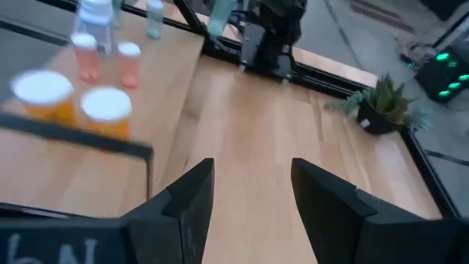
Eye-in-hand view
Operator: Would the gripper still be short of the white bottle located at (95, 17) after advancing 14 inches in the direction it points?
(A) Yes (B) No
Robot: B
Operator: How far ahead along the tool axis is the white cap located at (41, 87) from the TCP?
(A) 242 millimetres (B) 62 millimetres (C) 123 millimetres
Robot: C
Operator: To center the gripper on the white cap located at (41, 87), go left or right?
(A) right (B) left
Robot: B
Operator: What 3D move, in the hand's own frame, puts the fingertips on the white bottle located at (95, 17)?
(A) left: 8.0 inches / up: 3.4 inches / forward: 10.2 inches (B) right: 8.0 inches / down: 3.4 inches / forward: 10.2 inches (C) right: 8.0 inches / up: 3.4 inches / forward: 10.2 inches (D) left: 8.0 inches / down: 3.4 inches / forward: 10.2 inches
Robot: A
